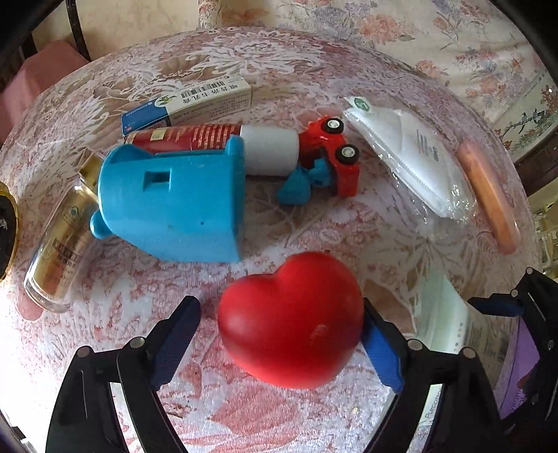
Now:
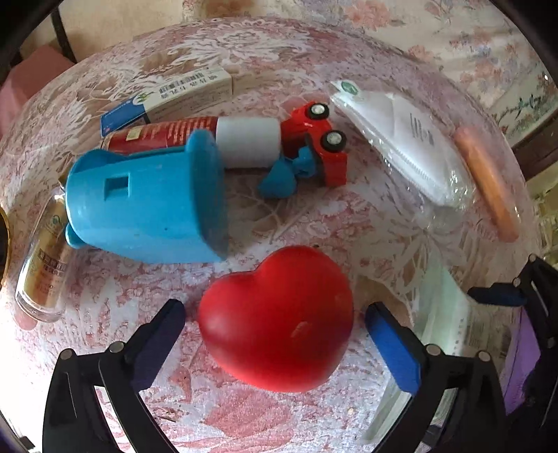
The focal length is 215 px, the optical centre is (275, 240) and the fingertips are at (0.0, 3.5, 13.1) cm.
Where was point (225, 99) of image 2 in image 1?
[244, 108]
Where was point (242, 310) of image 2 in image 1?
[261, 310]
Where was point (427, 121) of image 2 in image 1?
[433, 137]
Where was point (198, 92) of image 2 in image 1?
[219, 99]
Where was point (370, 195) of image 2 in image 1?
[378, 205]
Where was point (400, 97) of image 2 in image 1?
[407, 113]
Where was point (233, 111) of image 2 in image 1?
[252, 120]
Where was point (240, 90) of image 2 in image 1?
[257, 100]
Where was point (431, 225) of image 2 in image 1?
[434, 236]
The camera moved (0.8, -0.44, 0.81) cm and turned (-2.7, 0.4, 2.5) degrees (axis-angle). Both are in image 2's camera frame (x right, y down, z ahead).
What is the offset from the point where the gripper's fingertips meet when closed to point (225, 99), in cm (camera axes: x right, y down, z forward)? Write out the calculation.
In image 1: (244, 108)
Lens distortion: too large to triangulate
Depth by eye ≈ 15.3 cm
Right of the camera ≈ -4.3 cm
Down from the camera ≈ -12.3 cm
Offset = (right, down, depth) − fingertips = (-4.3, -12.3, 15.3) − (0.0, 3.5, 13.1) = (-4.3, -15.8, 2.2) cm
Between the fingers? no
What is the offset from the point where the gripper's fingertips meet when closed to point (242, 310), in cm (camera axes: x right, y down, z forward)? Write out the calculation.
In image 1: (261, 310)
Lens distortion: small
Without the rotation = (261, 310) rotated by (2.7, -0.4, -2.5) degrees = (263, 300)
Disparity in x = 263 − 242 = 21 px
Pixels from centre = 263 − 275 = -12 px
Depth = (focal length × move right − pixels from centre × move ahead) ÷ disparity = (215 × 0.8 − (-12) × 0.81) ÷ 21 = (172 − (-9.72)) ÷ 21 = 181.72 ÷ 21 = 8.7 cm
Right of the camera ≈ -1.4 cm
Down from the camera ≈ 3.0 cm
Offset = (right, down, depth) − fingertips = (-1.4, 3.0, 8.7) − (0.0, 3.5, 13.1) = (-1.4, -0.5, -4.4) cm
Between the fingers? maybe
